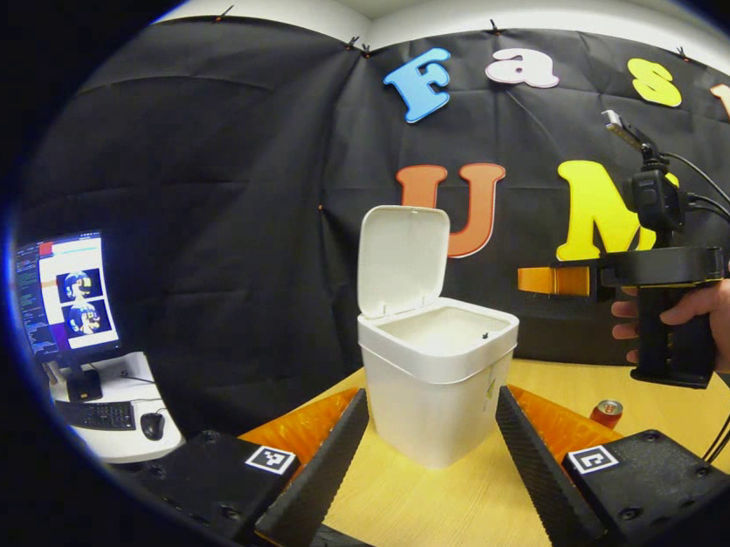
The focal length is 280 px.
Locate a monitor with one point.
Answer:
(67, 295)

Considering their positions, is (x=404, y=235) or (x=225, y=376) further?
(x=225, y=376)

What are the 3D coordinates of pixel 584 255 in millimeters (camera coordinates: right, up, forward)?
(511, 54, 508)

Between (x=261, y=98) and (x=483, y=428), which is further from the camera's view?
(x=261, y=98)

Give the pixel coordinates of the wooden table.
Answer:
[450,515]

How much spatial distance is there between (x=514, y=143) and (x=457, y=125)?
179 millimetres

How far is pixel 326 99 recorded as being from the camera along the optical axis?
800mm

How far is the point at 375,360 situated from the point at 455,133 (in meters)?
0.689

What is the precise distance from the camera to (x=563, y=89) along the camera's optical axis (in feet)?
1.494

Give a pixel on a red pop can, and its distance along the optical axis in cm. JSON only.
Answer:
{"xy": [606, 413], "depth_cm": 27.6}

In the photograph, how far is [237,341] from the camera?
0.804 meters

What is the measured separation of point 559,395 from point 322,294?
77.3 cm

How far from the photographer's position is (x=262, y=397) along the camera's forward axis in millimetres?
849

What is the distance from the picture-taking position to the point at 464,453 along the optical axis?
1.178ft

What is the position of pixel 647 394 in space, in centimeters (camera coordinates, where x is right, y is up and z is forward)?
(62.4, -33.4, 33.1)

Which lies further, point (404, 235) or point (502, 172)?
point (502, 172)

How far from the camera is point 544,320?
59.0 cm

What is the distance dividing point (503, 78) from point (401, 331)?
32.16 inches

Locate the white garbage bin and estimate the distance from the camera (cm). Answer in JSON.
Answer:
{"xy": [437, 375], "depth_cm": 28.5}

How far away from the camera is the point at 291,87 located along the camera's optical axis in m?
0.723

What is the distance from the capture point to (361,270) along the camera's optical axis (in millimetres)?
393
